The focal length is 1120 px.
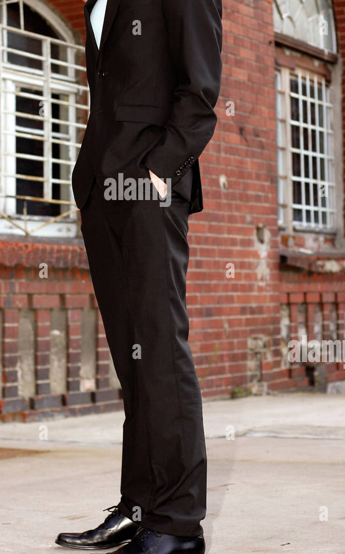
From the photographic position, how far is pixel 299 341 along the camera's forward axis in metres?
9.85

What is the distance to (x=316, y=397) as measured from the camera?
8470mm

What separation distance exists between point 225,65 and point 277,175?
1.32 meters

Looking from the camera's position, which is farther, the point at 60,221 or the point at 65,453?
the point at 60,221

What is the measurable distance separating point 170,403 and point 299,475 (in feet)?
5.77

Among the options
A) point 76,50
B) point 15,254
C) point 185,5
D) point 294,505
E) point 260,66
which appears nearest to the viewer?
point 185,5

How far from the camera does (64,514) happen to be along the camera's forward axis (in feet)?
11.8

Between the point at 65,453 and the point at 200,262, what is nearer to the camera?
the point at 65,453

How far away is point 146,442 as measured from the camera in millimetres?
2825

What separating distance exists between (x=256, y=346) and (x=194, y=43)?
6431 mm

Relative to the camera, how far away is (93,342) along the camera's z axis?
7234 mm

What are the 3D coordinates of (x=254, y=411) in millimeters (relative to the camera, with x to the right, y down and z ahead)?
(533, 876, 7380)

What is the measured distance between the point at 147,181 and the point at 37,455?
265cm

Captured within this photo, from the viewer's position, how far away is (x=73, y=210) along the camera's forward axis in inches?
294

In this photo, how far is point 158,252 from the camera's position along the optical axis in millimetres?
2782

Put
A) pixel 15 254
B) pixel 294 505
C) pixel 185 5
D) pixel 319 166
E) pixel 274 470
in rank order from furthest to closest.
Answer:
1. pixel 319 166
2. pixel 15 254
3. pixel 274 470
4. pixel 294 505
5. pixel 185 5

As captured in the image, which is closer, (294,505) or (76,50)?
(294,505)

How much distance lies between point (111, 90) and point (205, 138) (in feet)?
0.98

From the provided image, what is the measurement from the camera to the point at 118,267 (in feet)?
9.45

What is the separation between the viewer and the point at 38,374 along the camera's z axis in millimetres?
6662

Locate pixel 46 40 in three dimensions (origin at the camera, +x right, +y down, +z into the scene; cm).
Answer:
(-82, -154, 721)

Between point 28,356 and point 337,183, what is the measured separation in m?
5.86

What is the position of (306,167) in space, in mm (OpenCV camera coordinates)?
(1306, -1066, 10951)
